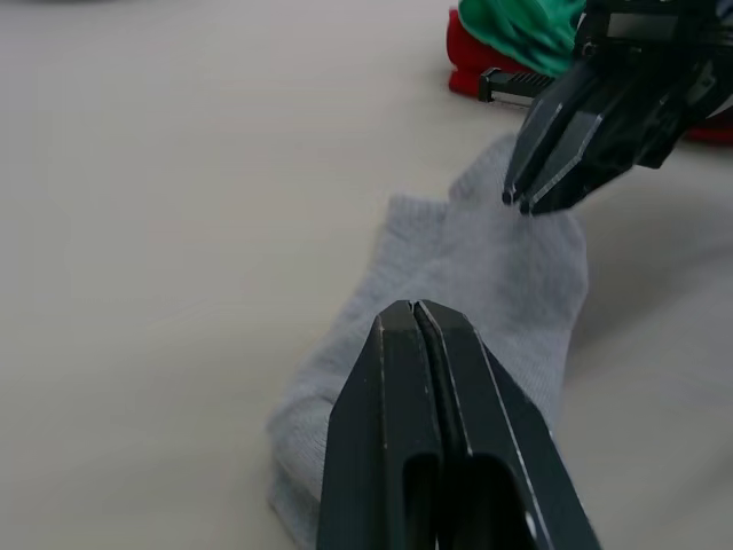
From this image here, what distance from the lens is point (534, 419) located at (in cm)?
6.3

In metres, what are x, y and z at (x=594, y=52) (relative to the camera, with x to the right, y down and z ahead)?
(0.085, -0.083, 0.167)

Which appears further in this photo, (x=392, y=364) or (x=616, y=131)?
(x=616, y=131)

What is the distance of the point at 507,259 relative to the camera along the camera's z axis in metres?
0.16

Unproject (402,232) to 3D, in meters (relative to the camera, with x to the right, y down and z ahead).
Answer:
(0.018, -0.021, 0.224)

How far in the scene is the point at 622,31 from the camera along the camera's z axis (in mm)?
163

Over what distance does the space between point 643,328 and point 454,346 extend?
0.481 feet

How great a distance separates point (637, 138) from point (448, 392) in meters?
0.13

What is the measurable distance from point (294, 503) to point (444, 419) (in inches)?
3.27

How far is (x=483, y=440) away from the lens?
59mm

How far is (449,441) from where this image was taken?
6.0 centimetres

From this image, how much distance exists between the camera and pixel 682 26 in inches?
6.01

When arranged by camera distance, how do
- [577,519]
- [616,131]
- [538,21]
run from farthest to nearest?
[538,21], [616,131], [577,519]

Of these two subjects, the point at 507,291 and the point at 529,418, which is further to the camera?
the point at 507,291

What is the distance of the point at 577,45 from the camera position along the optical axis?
0.17 metres

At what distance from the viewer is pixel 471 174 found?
21.4cm

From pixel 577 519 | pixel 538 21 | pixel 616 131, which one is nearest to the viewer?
pixel 577 519

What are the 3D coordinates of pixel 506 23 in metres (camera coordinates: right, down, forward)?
(0.104, -0.187, 0.334)

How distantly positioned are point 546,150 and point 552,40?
221 millimetres

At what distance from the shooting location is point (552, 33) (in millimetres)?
320

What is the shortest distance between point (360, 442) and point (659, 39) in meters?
0.18

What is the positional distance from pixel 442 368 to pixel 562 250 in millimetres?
102

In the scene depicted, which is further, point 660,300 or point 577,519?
point 660,300
